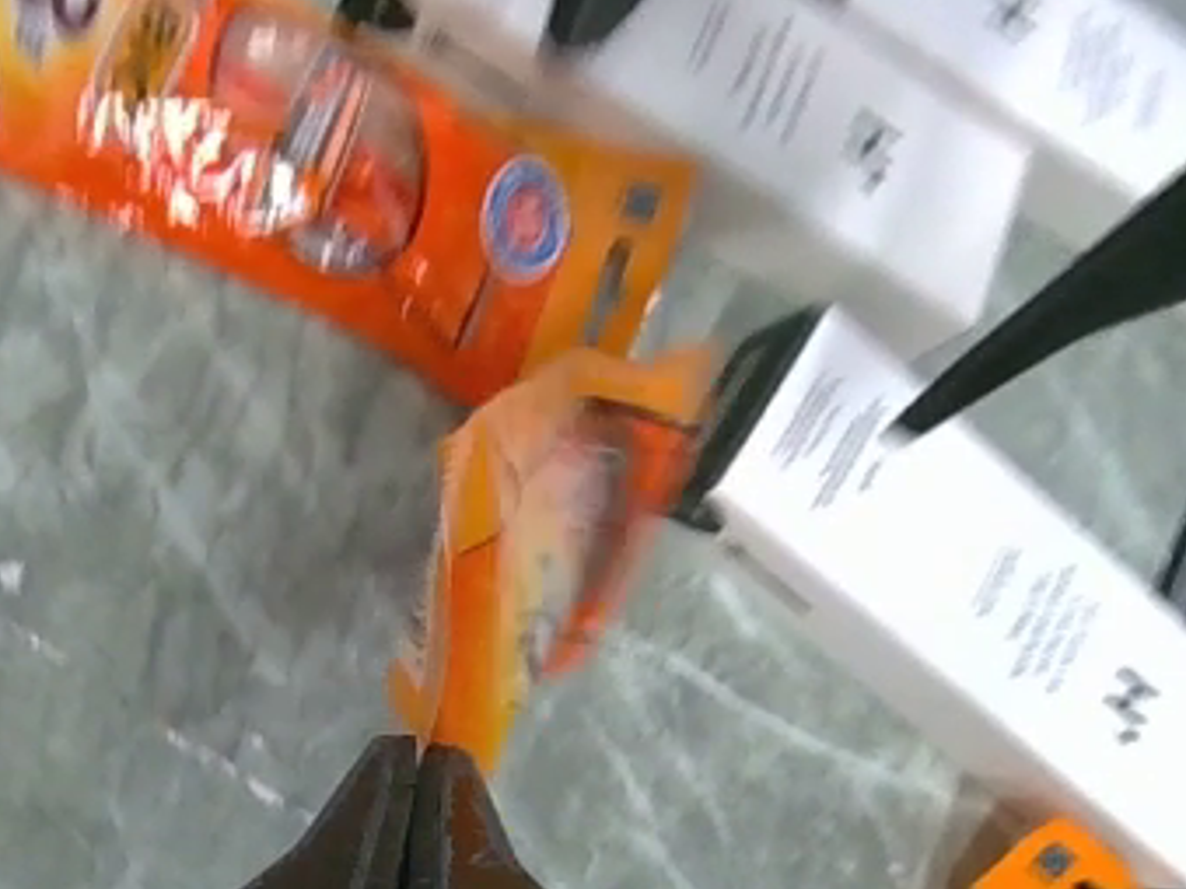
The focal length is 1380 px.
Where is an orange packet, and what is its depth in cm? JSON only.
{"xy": [1, 5], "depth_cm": 27.5}
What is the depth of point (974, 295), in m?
0.336
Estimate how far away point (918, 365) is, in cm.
36.9
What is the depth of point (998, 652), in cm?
32.4
